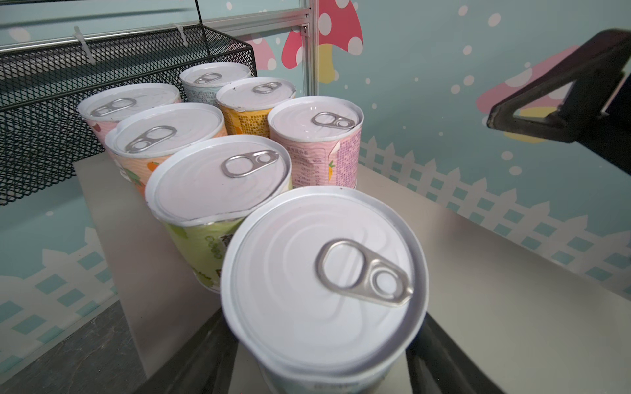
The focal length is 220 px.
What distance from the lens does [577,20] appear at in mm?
339

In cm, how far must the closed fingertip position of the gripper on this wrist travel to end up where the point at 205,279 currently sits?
7.5

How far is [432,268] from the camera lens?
0.483 ft

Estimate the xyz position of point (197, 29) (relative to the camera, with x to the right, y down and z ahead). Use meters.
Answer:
(-0.225, -0.275, 0.404)

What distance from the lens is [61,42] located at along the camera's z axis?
294 mm

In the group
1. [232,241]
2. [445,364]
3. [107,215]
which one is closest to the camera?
[445,364]

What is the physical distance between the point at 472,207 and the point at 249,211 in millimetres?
655

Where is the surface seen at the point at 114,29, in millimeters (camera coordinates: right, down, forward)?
(-333, -242, 356)

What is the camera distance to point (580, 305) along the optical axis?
0.13 meters

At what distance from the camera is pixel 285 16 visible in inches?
21.63

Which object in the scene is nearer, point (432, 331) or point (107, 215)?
point (432, 331)

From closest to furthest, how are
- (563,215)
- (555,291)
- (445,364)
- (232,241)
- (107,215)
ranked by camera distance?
1. (445,364)
2. (232,241)
3. (555,291)
4. (107,215)
5. (563,215)

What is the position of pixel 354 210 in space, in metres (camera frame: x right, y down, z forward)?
(0.016, 0.009, 0.102)

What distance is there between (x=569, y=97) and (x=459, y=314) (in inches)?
6.38

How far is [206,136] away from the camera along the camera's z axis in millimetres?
148

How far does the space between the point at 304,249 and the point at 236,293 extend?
28 millimetres

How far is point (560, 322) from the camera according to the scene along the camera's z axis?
0.12m

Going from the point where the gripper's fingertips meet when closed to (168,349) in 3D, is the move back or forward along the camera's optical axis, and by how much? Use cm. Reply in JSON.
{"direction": "forward", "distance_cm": 2.1}

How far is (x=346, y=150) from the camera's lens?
0.16 m

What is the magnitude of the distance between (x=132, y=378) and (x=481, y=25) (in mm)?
864

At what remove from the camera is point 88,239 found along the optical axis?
435 mm

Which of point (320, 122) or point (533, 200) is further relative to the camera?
point (533, 200)

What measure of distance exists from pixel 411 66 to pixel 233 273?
58.3cm

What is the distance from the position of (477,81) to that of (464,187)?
0.795ft

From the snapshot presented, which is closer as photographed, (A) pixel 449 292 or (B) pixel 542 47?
(A) pixel 449 292

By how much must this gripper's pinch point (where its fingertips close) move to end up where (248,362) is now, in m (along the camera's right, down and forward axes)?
(-0.035, 0.030, 0.017)

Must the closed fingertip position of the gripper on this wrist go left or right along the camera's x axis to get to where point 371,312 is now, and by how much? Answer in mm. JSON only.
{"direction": "right", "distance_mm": 18}
